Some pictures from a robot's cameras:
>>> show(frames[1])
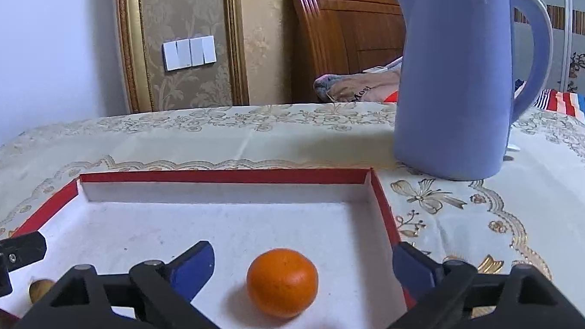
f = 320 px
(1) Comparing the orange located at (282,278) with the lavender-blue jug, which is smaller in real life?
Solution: the orange
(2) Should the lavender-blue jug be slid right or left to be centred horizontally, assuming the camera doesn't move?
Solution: left
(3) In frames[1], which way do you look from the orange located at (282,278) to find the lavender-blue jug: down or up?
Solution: up
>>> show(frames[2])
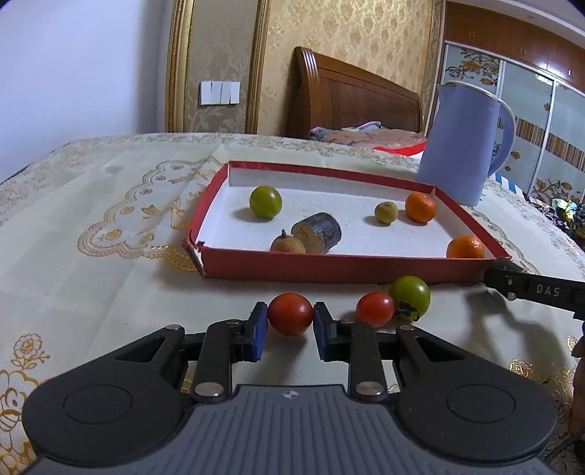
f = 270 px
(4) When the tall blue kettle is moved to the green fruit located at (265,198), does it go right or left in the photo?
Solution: left
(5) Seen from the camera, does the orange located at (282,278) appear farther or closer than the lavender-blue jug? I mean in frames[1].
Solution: closer
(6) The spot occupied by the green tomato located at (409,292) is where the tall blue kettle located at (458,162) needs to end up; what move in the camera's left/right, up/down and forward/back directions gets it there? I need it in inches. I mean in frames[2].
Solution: left by 9.1 inches / down by 7.4 inches / back by 9.7 inches
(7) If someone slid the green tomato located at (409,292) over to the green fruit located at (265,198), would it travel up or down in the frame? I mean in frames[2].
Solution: up
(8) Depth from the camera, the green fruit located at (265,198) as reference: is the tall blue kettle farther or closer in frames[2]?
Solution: farther
